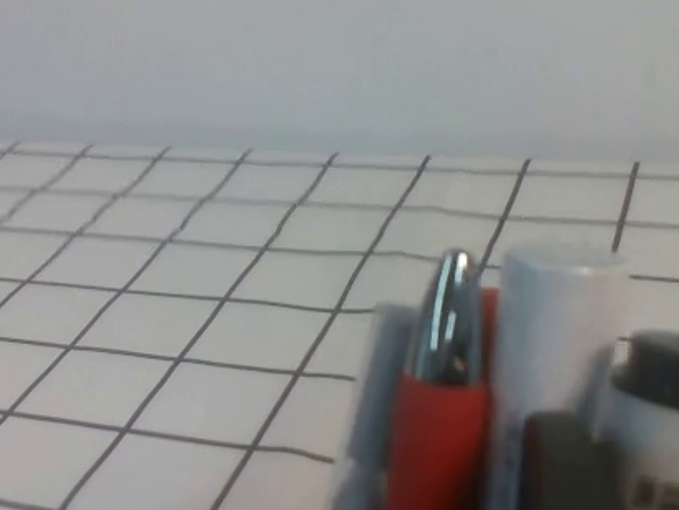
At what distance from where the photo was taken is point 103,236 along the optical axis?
0.488 m

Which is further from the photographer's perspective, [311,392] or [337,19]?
[337,19]

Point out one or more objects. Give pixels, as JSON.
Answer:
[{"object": "white marker", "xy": [561, 321]}, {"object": "red pen", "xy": [429, 495]}, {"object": "black-capped marker", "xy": [673, 416]}]

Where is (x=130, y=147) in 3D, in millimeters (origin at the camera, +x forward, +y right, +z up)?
(585, -121, 63)

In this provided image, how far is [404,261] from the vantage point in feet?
1.368

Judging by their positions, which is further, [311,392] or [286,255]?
[286,255]

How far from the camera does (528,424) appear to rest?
11.3cm

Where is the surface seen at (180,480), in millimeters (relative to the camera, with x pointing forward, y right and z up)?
(318, -51, -72)

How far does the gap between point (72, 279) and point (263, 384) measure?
138 millimetres

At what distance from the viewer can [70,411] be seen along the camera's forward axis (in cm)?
36.2

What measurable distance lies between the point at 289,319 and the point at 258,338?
16mm

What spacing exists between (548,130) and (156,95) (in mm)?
217

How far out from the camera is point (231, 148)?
55.8cm

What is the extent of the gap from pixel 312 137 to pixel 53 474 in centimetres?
25.5

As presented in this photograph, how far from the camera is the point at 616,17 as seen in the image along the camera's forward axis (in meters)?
0.445

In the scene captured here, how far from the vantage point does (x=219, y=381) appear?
36.4cm

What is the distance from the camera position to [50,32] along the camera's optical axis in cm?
56.3

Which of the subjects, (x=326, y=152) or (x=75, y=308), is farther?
(x=326, y=152)
